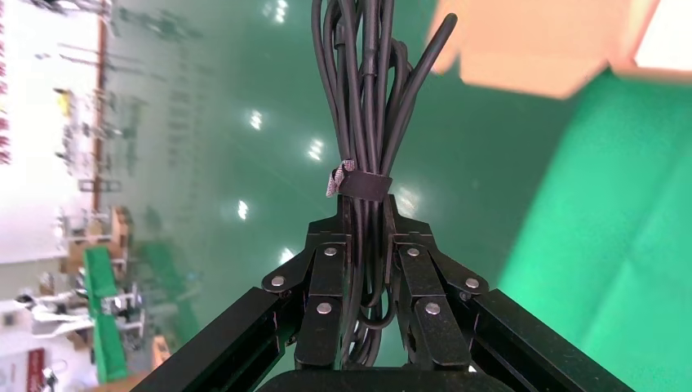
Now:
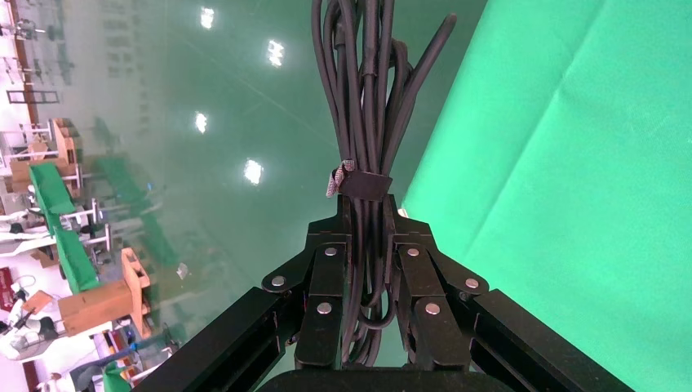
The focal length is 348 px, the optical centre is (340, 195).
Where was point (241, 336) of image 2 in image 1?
on the gripper
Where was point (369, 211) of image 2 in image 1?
on the gripper
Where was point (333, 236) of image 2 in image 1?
on the gripper
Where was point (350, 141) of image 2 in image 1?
on the gripper
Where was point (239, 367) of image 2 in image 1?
on the gripper
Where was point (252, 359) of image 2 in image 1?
on the gripper
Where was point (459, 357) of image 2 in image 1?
on the gripper
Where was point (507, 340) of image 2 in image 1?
on the gripper
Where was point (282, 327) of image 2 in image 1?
on the gripper
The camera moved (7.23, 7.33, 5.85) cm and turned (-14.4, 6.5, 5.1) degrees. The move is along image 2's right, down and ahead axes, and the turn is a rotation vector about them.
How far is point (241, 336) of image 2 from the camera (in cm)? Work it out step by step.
Same point in image 1: it moves with the camera, so can't triangulate
Depth by eye: about 8.5 cm
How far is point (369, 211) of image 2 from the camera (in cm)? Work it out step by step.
Same point in image 1: it moves with the camera, so can't triangulate
Depth by eye: about 14.9 cm
